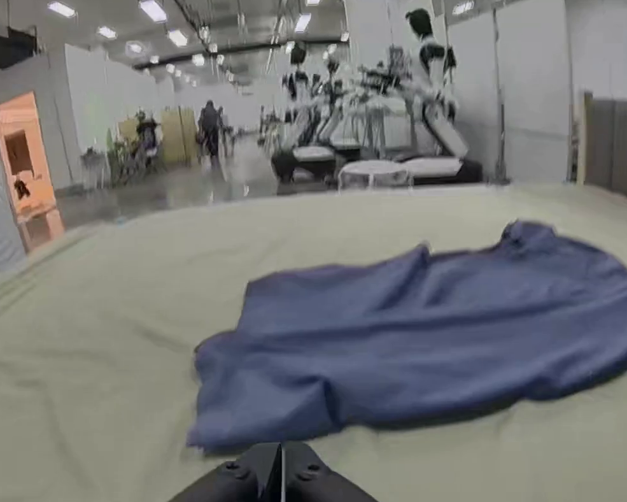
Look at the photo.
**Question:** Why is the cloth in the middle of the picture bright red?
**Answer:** It isn't red; the cloth is blue.

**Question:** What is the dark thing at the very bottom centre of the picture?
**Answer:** A black robot gripper

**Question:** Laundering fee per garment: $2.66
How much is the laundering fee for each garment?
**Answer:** $2.66

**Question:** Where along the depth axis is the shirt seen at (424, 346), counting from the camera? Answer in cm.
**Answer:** 32.8

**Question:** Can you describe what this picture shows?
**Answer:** A crumpled piece of blue fabric lies on a pale beige-covered surface in front of a gripper, with robots and a few people in a large bright indoor space behind it.

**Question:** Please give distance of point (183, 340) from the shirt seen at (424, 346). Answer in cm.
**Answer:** 26.4

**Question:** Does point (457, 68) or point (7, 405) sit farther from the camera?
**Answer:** point (457, 68)

